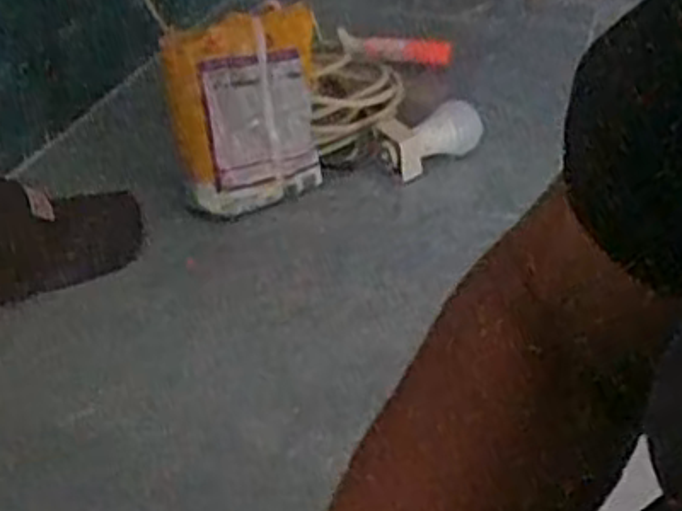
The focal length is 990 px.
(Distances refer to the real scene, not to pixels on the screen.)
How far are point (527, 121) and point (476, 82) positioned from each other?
244 millimetres

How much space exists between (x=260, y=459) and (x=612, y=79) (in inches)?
20.53

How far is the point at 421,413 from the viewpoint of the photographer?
1.354 feet

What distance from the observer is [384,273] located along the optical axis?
1045mm

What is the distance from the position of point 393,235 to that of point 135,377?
0.400 m

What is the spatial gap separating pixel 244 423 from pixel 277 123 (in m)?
0.384

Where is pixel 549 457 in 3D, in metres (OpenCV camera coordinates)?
(0.086, 0.083, 0.412)

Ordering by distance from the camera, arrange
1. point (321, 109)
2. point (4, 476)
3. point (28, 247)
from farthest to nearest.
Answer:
point (321, 109)
point (28, 247)
point (4, 476)

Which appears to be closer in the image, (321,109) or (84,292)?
(84,292)

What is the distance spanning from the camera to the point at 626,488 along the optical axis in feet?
1.337

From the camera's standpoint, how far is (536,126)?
4.038ft

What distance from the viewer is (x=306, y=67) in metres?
1.103

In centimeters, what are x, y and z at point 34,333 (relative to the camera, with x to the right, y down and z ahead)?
(-26.0, 6.6, 82.8)

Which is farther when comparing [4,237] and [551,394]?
[4,237]

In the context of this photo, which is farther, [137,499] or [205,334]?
[205,334]

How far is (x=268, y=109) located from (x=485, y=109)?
304 millimetres

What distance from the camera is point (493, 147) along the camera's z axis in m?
1.211

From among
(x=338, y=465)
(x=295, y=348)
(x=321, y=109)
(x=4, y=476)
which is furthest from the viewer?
(x=321, y=109)

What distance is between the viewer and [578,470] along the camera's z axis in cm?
41.1

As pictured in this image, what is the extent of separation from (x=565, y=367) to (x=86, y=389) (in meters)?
0.474

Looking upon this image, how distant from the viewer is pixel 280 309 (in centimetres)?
95.3

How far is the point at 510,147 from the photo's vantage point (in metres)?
1.216

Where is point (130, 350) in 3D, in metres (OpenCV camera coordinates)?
(-0.177, 0.079, 0.823)
